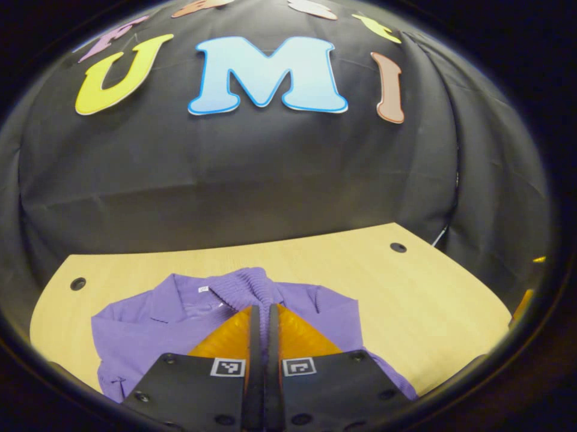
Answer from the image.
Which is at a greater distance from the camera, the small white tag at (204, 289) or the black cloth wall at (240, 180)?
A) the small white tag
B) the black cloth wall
B
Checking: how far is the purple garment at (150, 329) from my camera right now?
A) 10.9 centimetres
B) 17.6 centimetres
B
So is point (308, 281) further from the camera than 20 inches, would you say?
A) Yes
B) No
B
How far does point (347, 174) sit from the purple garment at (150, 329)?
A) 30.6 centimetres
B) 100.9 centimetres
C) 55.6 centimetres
C
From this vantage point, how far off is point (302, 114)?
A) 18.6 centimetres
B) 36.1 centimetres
B
